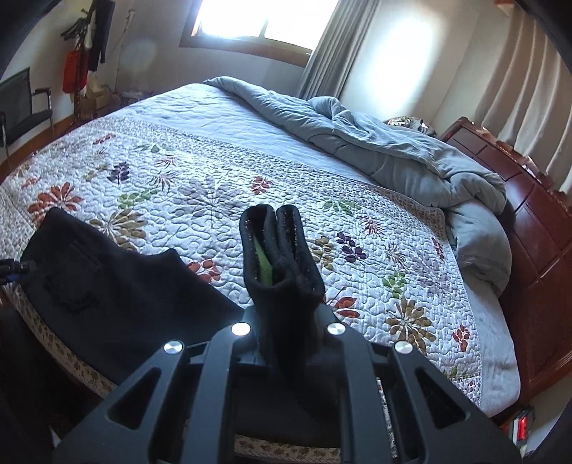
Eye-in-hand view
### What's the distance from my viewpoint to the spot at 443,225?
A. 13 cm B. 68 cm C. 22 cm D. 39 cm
B. 68 cm

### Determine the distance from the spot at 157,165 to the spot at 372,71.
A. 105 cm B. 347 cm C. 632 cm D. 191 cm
D. 191 cm

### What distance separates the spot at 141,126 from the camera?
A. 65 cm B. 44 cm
A. 65 cm

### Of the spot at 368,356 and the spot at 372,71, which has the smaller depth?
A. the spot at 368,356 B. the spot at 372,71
A. the spot at 368,356

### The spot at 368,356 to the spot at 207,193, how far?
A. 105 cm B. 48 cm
B. 48 cm

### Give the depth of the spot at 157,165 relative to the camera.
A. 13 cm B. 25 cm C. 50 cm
C. 50 cm

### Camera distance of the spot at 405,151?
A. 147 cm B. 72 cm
B. 72 cm

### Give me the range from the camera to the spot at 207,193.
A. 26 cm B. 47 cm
B. 47 cm

